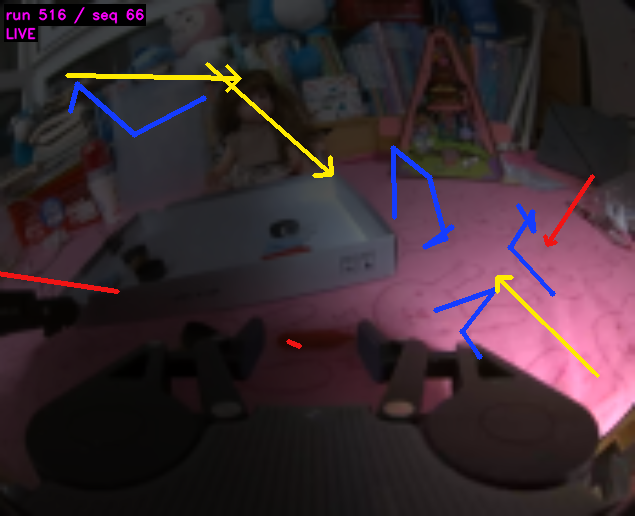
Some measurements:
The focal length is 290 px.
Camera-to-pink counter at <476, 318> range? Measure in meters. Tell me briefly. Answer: Roughly 0.169 meters from the viewpoint.
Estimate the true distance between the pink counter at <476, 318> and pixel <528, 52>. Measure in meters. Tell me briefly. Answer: roughly 0.755 meters
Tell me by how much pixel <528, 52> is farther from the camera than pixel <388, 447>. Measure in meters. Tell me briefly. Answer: Estimated 0.418 meters.
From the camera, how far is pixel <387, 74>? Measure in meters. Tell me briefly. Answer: About 0.561 meters from the camera.
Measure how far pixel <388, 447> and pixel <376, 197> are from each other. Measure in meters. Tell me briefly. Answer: Just about 0.374 meters.
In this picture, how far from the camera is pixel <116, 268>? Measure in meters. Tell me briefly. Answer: About 0.294 meters.
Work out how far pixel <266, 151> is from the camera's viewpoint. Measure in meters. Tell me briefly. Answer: Roughly 0.519 meters from the viewpoint.
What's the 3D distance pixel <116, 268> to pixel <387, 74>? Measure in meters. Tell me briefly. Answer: Approximately 0.634 meters.
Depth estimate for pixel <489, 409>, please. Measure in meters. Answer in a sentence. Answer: I'd say 0.050 meters.
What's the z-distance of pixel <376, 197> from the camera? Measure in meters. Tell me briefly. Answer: 0.394 meters, roughly.
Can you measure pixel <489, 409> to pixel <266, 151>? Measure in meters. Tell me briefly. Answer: 0.533 meters
